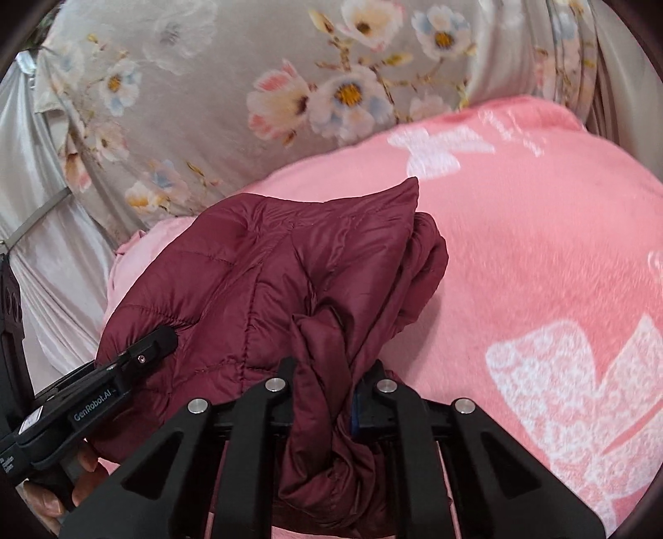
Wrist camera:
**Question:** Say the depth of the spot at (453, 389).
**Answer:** ~0.177 m

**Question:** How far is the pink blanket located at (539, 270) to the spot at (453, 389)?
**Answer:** ~0.160 m

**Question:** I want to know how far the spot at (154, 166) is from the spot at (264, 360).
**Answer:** ~0.783 m

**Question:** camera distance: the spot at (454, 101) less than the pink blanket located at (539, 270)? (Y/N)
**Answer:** N

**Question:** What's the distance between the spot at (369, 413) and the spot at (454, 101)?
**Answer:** ~0.758 m

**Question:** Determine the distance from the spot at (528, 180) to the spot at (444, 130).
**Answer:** ~0.317 m

